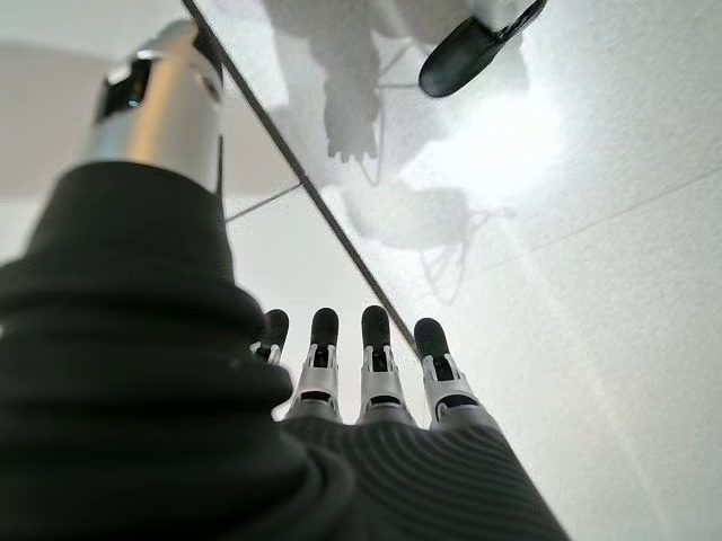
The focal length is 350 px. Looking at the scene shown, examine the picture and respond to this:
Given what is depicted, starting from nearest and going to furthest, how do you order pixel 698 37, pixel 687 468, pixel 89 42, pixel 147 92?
pixel 147 92, pixel 89 42, pixel 698 37, pixel 687 468

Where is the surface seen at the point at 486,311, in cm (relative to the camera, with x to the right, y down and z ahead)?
(25.1, 9.9, 60.1)

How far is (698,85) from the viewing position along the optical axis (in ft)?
1.51

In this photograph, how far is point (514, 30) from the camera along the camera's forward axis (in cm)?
46.6

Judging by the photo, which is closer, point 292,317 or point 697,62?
point 292,317

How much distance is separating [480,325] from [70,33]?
63.2cm

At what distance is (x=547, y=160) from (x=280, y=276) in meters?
0.43

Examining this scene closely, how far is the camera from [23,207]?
0.21 metres

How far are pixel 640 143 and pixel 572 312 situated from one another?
259 millimetres

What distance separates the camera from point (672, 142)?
48.7cm

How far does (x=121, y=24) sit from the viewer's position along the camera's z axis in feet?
1.16

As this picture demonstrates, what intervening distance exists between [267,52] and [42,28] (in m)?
0.33

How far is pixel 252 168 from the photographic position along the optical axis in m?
0.43

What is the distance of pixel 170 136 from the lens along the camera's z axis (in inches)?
2.90

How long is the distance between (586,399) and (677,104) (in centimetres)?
45.1

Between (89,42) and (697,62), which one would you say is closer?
(89,42)

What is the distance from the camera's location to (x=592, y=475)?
0.62 m

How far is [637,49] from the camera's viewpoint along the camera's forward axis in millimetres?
463

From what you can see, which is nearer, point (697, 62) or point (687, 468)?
point (697, 62)

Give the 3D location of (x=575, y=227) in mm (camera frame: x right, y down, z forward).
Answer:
(361, -39, 547)

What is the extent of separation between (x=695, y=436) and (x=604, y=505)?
187 millimetres

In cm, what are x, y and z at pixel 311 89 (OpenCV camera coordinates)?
(-3.9, -25.6, 56.0)

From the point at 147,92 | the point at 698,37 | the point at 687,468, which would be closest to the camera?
the point at 147,92
